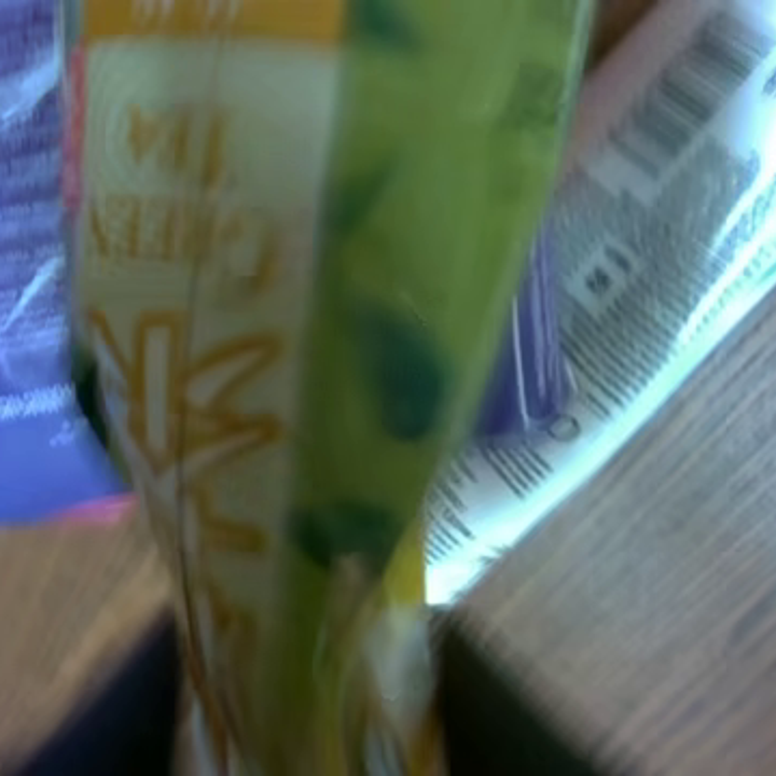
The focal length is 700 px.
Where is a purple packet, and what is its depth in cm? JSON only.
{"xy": [531, 386], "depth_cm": 13.7}
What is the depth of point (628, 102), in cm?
12.6
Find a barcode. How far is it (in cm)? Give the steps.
Position in the image: (708, 72)
Edges: (664, 69), (716, 114)
Size in the image = sqrt((716 - 664)^2 + (114 - 69)^2) = 69 px
Real size: about 1.2 cm
Depth = focal length * real size / size in the image = 700 * 1.2 / 69 = 12.2 cm
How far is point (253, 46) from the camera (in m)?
0.08
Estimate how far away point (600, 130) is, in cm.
13.0
